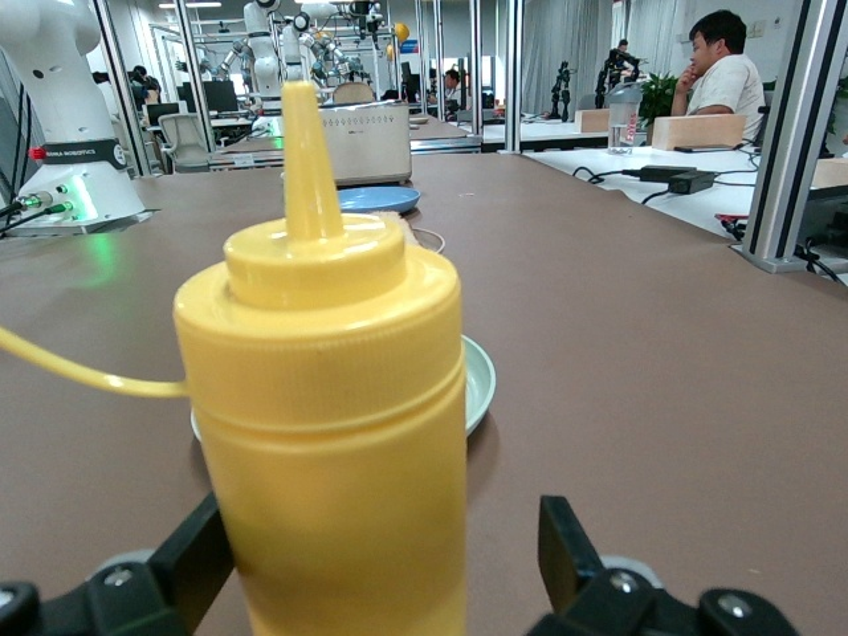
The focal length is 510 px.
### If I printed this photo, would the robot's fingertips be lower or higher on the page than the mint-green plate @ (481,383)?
lower

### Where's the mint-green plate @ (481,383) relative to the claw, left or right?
right

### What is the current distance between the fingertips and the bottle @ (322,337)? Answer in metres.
0.095 metres

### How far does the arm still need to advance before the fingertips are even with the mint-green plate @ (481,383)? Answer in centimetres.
18.5 centimetres

